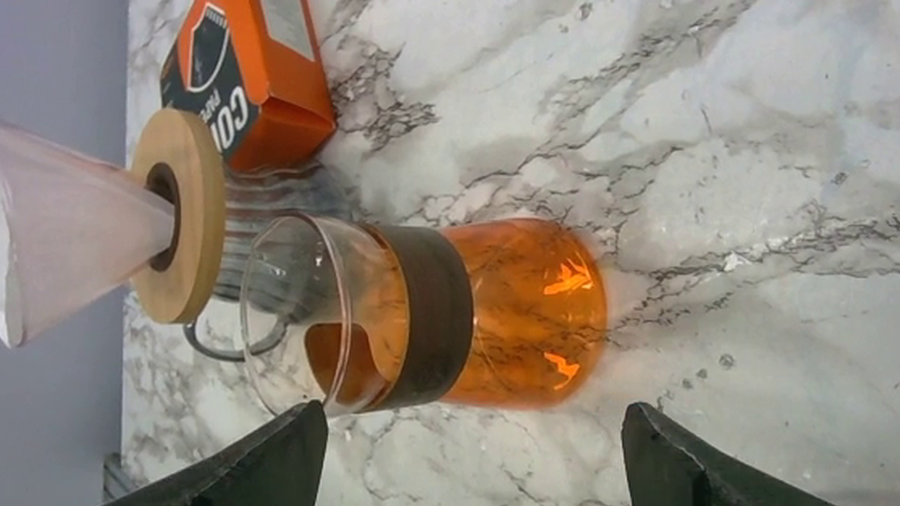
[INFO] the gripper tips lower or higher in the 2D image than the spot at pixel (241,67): Lower
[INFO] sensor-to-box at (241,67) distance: 15.4 inches
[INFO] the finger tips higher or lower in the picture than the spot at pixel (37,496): Higher
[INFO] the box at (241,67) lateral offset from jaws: Left 6.0 inches
